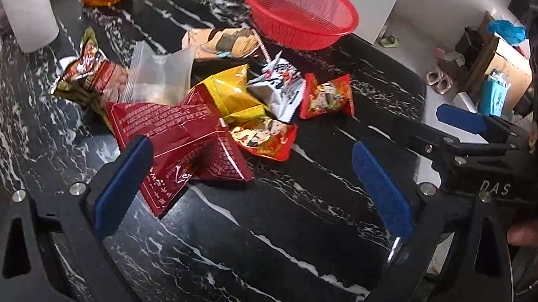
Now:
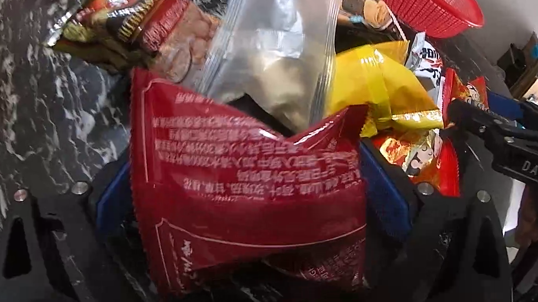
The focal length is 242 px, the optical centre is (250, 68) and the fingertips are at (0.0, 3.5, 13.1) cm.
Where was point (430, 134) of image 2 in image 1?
[267, 121]
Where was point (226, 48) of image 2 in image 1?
[132, 93]
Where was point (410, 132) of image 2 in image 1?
[251, 121]
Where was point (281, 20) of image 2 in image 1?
[157, 76]
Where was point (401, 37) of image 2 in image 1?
[264, 58]
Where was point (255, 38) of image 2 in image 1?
[144, 88]
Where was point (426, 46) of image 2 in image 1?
[280, 62]
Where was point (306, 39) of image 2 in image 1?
[167, 86]
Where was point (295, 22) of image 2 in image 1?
[163, 77]
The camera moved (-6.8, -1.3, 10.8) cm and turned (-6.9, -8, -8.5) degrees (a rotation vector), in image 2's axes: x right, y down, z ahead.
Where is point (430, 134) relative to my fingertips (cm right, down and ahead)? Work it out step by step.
Same point in image 1: (267, 121)
Lens distortion: too large to triangulate
Estimated depth ≈ 11.1 cm
Right of the camera ≈ 10.8 cm
Down from the camera ≈ 4.0 cm
From the fingertips = (right, down, depth) - fingertips = (10.8, 4.0, 11.1) - (0.0, 3.5, 13.1) = (10.8, 0.5, -2.0) cm
Between the fingers? no
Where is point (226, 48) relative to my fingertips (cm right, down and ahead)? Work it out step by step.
Same point in image 1: (132, 93)
Lens distortion: too large to triangulate
Estimated depth ≈ 11.5 cm
Right of the camera = (x - centre x) * depth / focal length = (226 - 250) * 11.5 / 242 = -1.1 cm
Down from the camera = (y - centre y) * depth / focal length = (48 - 68) * 11.5 / 242 = -1.0 cm
From the fingertips = (right, down, depth) - fingertips = (-1.1, -1.0, 11.5) - (0.0, 3.5, 13.1) = (-1.1, -4.5, -1.6) cm
Between the fingers? no
